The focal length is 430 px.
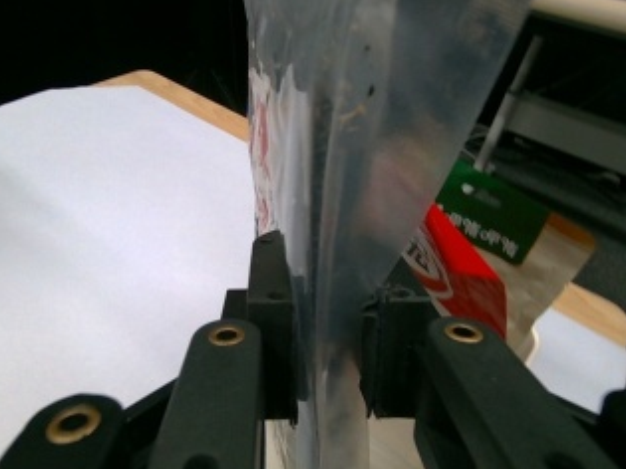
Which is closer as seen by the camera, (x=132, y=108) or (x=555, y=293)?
(x=555, y=293)

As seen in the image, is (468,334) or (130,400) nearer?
(468,334)

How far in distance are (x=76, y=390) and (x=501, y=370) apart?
32.6 cm

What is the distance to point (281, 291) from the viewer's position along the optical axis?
83mm

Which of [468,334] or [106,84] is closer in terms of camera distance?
[468,334]

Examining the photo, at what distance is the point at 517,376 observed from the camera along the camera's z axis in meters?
0.06

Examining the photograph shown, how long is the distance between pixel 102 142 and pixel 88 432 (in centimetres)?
56.1

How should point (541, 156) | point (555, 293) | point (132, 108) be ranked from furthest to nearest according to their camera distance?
point (541, 156)
point (132, 108)
point (555, 293)

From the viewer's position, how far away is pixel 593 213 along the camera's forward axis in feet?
5.80

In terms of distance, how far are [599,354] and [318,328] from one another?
1.388ft

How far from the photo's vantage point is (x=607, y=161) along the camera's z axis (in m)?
1.53

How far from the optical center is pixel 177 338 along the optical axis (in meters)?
0.35

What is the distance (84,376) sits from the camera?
0.31 metres

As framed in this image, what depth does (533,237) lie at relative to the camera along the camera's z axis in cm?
25.8

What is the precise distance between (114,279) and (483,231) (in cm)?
30.9

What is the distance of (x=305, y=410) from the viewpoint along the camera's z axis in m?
0.09

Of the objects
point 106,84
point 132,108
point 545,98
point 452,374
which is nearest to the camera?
point 452,374

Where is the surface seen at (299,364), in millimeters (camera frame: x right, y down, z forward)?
(-3, 26, 85)

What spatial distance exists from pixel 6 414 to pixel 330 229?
32.7 cm

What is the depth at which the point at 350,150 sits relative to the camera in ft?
0.22

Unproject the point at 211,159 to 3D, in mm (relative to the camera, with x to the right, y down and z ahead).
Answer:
(-129, -94, 539)

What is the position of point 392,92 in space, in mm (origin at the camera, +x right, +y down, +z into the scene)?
(11, -21, 63)

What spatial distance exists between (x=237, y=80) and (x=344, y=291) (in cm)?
174.3
